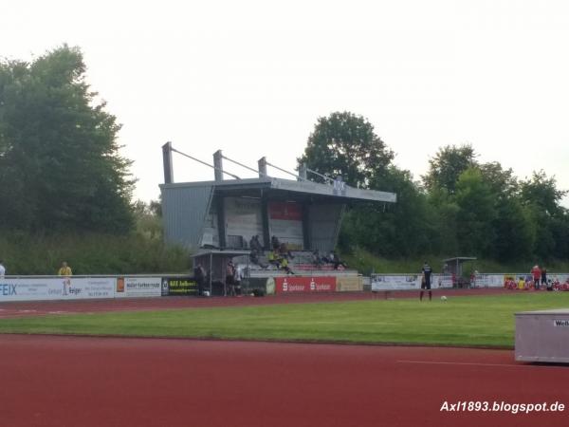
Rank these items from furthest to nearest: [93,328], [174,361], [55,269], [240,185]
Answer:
[240,185] > [55,269] > [93,328] > [174,361]

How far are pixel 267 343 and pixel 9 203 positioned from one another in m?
38.1

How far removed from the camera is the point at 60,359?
16891 millimetres

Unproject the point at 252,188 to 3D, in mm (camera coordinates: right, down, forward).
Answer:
(-2095, -1657, 59375)

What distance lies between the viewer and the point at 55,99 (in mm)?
55375

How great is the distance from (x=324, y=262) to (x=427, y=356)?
51.3 metres

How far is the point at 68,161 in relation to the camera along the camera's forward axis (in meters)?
56.5

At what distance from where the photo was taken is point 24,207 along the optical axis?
5503 cm

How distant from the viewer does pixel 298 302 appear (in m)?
44.5

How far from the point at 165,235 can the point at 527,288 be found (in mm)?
29224

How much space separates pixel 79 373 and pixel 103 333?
366 inches

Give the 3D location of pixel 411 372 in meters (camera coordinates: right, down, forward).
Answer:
(2.02, 2.54, 14.39)

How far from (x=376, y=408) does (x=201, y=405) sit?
83.4 inches

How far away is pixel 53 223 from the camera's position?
5766 cm

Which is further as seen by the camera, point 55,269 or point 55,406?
point 55,269

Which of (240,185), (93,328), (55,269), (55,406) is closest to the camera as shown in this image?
(55,406)

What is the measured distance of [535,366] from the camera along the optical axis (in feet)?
50.0

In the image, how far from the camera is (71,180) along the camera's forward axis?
56625 mm

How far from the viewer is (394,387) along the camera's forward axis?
12500 millimetres

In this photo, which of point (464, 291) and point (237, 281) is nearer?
point (237, 281)

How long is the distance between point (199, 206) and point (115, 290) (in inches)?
609

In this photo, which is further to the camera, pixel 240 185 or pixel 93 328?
pixel 240 185

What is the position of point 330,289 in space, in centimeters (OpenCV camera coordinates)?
(309, 513, 6047)
